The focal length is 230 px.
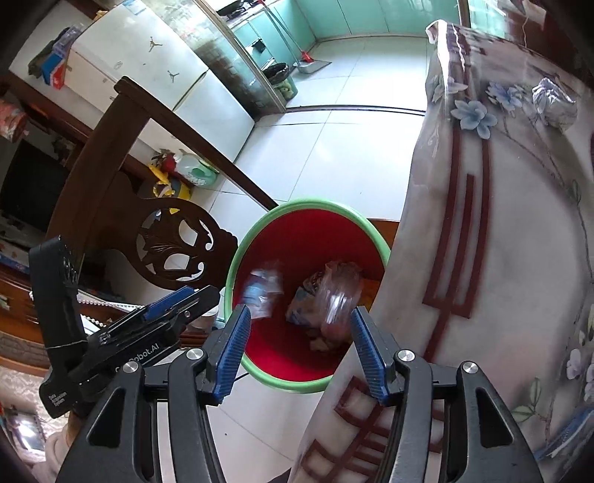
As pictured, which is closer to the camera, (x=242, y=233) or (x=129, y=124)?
(x=129, y=124)

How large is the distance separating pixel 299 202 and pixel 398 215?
0.746m

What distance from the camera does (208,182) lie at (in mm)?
1478

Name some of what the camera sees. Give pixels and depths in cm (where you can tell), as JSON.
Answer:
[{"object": "small bluish wrapper", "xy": [263, 290], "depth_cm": 38.1}, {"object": "clear plastic bag", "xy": [339, 302]}, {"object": "crumpled blue-white paper", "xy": [555, 104]}]

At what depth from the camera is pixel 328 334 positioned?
400 millimetres

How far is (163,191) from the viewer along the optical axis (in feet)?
4.849

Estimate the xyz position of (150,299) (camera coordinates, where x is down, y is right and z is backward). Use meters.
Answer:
(0.372, -1.131, -1.474)

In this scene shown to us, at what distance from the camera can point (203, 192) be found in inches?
59.85

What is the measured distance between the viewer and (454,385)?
5.8 centimetres

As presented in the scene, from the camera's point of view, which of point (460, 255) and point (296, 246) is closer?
point (460, 255)

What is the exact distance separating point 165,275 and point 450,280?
1.329ft

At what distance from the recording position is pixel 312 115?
1.320 metres

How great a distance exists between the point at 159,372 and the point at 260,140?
5.285 ft

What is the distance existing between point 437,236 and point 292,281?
1.016 feet

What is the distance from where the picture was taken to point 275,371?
26.0 centimetres

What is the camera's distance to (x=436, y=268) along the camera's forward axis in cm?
14.8

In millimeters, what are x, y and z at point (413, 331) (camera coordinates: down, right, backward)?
(58, 82, -142)

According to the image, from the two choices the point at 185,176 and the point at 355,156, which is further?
the point at 185,176
